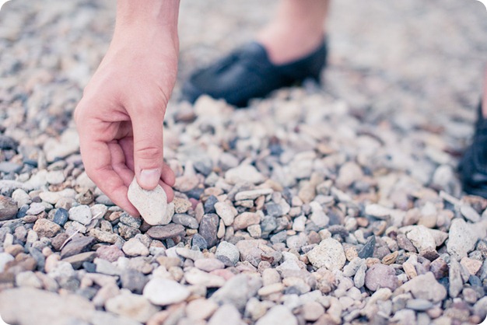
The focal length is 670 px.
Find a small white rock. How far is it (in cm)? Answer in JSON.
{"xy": [149, 203], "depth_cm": 61.4}
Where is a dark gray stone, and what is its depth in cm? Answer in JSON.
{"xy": [166, 231], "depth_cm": 62.7}
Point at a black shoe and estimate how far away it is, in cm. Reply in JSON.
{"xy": [252, 75], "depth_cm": 92.3}
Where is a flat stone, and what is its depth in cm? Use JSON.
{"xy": [131, 306], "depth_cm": 54.2}
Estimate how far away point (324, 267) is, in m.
0.625
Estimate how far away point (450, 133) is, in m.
0.895
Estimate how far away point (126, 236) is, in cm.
62.3
